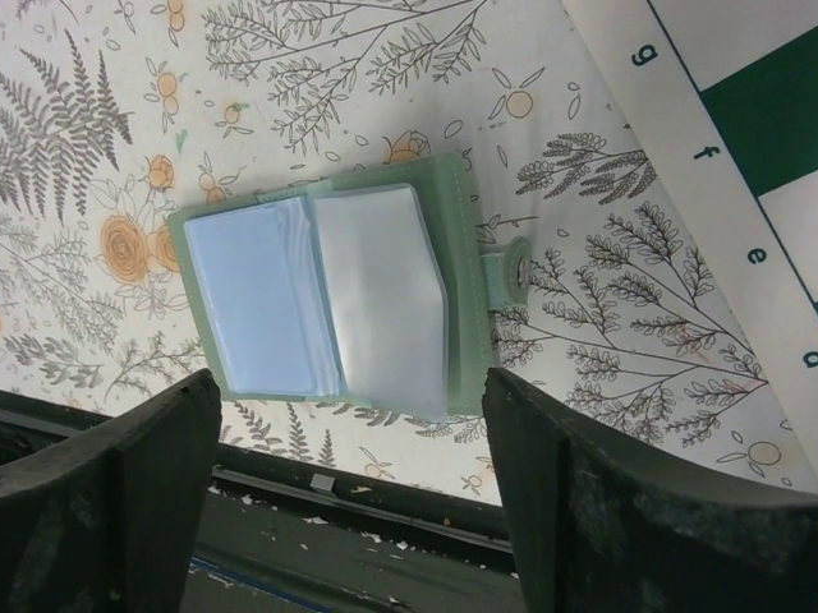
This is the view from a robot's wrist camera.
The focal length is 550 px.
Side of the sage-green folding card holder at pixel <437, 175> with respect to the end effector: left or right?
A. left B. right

B. right

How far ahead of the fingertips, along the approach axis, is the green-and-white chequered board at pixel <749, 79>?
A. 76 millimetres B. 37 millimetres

A. 76 millimetres

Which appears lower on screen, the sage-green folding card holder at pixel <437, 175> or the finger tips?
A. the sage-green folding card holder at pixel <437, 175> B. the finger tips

B. the finger tips

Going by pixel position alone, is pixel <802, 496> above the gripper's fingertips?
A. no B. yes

A. no

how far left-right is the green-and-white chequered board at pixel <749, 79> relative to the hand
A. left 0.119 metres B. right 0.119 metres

B. right 0.119 metres

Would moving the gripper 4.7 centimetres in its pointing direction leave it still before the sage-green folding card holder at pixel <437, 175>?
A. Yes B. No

A. Yes

